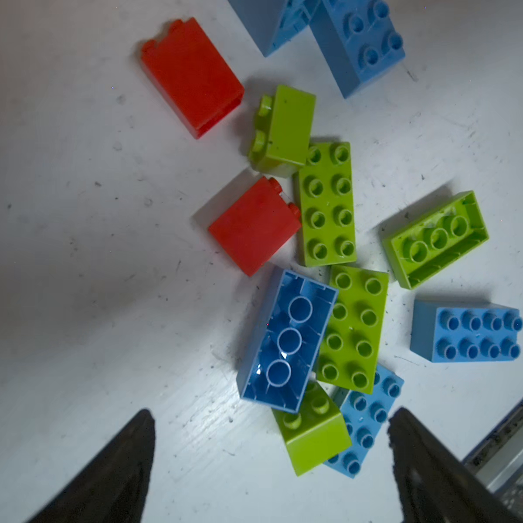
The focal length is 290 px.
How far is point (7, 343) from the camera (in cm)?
14.1
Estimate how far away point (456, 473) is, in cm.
6.7
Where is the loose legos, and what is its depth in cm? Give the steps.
Location: (352, 326)
Opposite edges: (343, 388), (361, 269)
Size in the image = √((361 − 343)² + (388 − 269)²) = 120 px
Real size ≈ 6.3 cm
Distance = focal length × real size ÷ size in the image = 290 × 6.3 ÷ 120 = 15.2 cm
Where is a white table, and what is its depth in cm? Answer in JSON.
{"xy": [35, 227], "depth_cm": 14.1}
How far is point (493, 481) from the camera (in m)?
0.22
